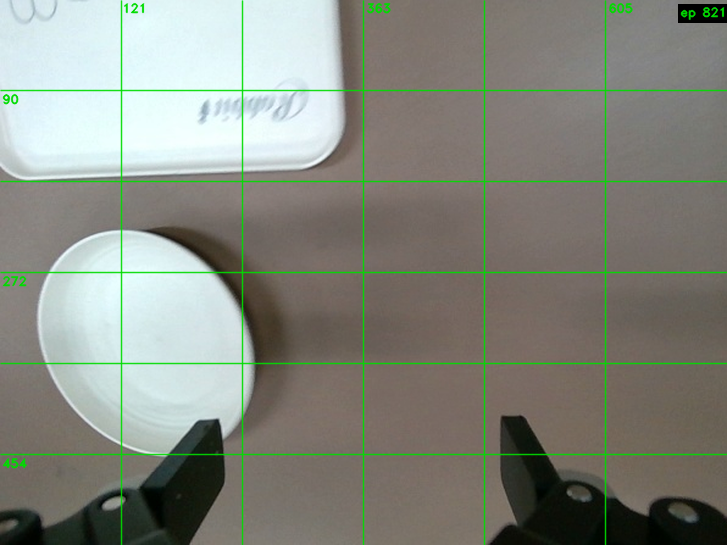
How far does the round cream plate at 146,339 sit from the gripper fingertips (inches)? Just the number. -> 12.1
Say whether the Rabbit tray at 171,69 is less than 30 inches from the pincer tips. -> Yes.
